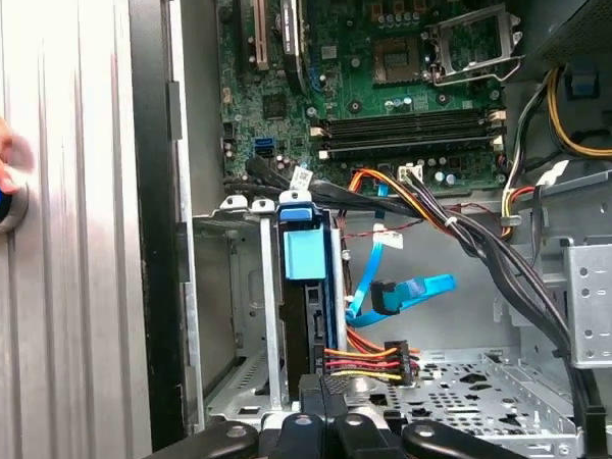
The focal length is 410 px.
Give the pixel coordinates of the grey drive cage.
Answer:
(238, 295)

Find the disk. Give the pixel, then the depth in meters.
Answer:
[305,330], 0.224 meters

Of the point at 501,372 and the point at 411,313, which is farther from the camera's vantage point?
the point at 411,313

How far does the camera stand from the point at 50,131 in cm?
40.8

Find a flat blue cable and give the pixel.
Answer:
[405, 293]

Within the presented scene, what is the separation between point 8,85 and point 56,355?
28.5cm

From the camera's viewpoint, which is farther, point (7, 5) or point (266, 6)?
point (7, 5)

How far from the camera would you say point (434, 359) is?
1.185 feet

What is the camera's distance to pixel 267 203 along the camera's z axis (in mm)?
222

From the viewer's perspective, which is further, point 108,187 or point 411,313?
point 108,187

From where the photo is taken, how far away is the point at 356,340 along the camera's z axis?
276 mm

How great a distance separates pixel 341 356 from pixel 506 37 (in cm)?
28.6

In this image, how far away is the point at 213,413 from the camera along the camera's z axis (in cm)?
22.4

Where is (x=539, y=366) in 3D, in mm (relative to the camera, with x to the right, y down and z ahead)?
(183, 108, 317)

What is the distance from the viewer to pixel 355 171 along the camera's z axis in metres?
0.340

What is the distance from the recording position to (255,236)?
0.382 m

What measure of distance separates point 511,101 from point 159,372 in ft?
1.157

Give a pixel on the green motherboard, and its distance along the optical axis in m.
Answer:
(380, 82), 0.359 m

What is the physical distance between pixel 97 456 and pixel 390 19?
0.499 metres

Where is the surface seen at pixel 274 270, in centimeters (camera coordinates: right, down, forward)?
(-1.8, 2.3, 22.8)

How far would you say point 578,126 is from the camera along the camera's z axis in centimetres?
35.3
